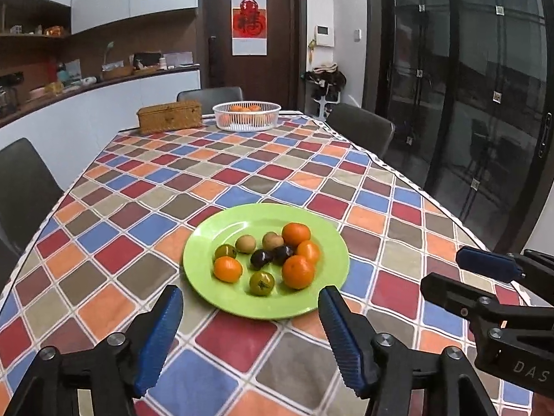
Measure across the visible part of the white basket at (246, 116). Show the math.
Actual size: about 23.1 cm
Opposite edges: (214, 116), (278, 116)
Apparent size = 278 - 214 = 64 px
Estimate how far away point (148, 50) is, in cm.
165.1
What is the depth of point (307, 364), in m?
0.22
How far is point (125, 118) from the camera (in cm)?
171.7
